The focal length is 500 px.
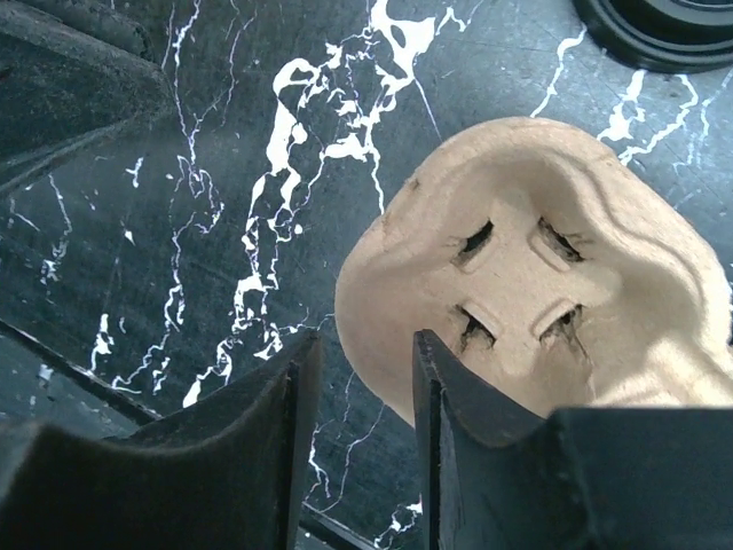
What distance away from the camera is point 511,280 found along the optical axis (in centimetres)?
18.6

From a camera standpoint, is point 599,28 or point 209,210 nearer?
point 599,28

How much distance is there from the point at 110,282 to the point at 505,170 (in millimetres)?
230

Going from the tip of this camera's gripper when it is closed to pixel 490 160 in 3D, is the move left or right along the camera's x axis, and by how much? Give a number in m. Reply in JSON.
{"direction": "right", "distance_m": 0.037}

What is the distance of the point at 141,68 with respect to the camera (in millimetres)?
114

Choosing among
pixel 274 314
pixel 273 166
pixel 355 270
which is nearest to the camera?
pixel 355 270

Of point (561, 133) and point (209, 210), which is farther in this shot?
point (209, 210)

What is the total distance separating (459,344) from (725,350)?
87mm

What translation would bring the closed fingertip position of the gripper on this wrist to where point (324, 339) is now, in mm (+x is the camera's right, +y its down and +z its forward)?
(-20, 13, 100)

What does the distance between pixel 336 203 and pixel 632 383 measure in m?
0.141

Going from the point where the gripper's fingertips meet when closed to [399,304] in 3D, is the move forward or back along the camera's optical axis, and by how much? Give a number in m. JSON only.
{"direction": "forward", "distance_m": 0.025}

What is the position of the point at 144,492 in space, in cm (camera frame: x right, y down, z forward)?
(-2.1, 2.1, 4.8)

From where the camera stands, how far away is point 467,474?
0.064m

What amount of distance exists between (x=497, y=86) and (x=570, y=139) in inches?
2.83

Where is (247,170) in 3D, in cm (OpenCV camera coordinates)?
(-5.6, -4.9, 23.7)

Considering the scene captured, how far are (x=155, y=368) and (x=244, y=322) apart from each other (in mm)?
70

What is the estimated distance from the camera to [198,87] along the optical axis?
234 millimetres

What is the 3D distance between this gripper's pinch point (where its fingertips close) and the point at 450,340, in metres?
0.052

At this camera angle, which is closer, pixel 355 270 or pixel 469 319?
pixel 355 270

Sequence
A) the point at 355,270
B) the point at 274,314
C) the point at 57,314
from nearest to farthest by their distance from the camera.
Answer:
the point at 355,270 < the point at 274,314 < the point at 57,314

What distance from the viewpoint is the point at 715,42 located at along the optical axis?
0.154m

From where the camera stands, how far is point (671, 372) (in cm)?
14.3

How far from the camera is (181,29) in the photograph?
0.751 ft

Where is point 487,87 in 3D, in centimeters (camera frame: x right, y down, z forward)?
(4.8, -7.5, 19.6)

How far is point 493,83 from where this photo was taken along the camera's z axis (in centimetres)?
19.5

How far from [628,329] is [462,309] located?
0.194 feet

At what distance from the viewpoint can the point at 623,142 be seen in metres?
0.186
